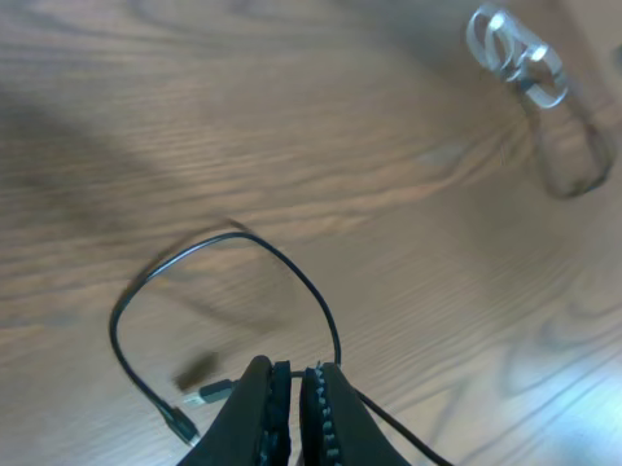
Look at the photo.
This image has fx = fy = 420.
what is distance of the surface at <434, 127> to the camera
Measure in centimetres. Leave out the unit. 50.5
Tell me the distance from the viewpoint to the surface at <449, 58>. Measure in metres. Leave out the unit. 0.562
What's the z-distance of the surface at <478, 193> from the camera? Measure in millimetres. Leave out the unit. 506
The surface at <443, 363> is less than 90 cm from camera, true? Yes
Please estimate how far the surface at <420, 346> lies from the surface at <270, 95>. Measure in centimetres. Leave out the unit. 27.8
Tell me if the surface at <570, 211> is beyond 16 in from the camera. Yes
